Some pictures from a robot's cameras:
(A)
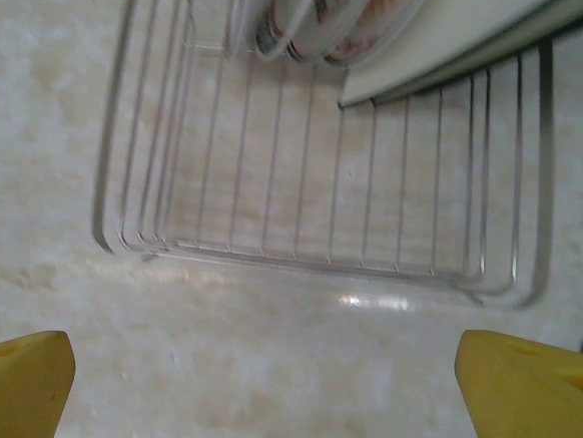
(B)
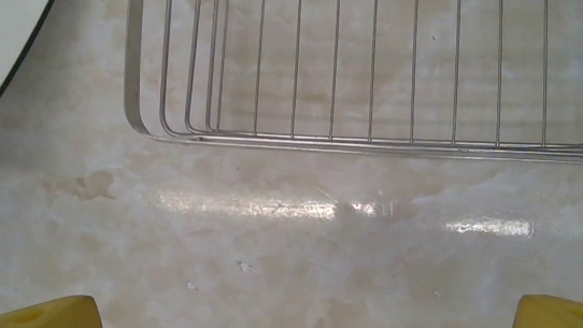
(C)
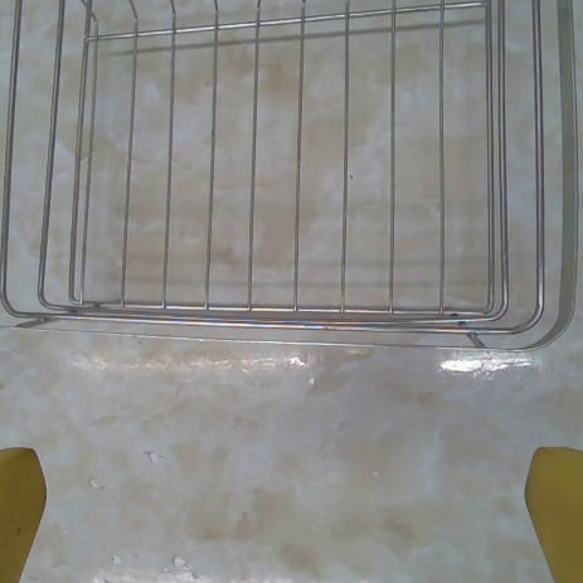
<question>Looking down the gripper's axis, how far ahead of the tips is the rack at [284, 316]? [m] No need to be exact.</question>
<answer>0.23</answer>
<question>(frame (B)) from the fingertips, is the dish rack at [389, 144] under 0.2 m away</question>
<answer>Nope</answer>
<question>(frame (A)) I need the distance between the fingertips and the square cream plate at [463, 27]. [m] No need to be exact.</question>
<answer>0.24</answer>
